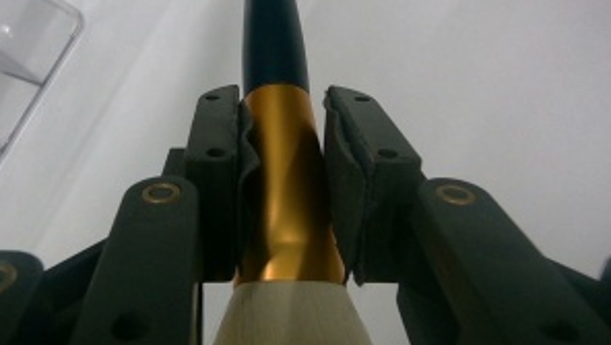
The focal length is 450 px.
Input: Tell me if the spot at x=283, y=294 is farther away than the spot at x=100, y=40. True or false?
Output: false
Input: What is the depth value of the spot at x=149, y=96? I need it in mm. Just the number.
Output: 218
Input: Which one is deeper in the image, the spot at x=287, y=17 or the spot at x=182, y=13?
Output: spot at x=182, y=13
